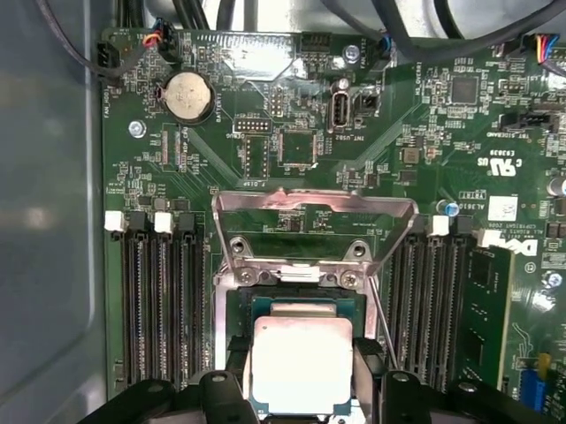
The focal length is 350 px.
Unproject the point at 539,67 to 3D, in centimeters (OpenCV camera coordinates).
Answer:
(11.7, -6.8, 15.8)

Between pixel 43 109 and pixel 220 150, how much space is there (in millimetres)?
68

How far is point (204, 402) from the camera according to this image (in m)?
0.09

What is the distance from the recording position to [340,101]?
0.483ft

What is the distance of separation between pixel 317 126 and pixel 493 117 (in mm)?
82

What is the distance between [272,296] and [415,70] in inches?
4.75

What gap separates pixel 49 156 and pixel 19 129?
0.054 feet

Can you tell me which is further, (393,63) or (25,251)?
(393,63)

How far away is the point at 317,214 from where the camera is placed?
0.16 meters

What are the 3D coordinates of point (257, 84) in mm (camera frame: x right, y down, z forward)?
(-11, -60, 158)

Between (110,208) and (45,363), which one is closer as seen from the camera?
(45,363)

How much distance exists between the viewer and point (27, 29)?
0.379 feet

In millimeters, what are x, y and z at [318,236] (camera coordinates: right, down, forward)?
(17, 9, 165)

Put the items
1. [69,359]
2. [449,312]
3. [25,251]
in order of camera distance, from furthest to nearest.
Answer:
[449,312]
[69,359]
[25,251]

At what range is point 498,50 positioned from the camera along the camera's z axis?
15.7 centimetres

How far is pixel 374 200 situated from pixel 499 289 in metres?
0.06

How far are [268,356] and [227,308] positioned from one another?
0.03 meters

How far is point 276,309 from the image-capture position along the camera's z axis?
148mm

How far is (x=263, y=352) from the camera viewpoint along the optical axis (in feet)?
0.47

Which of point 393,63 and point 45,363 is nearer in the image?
point 45,363

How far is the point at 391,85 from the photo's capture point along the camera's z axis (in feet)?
0.52

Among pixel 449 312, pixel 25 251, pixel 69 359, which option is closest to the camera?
pixel 25 251

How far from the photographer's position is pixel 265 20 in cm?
16.8
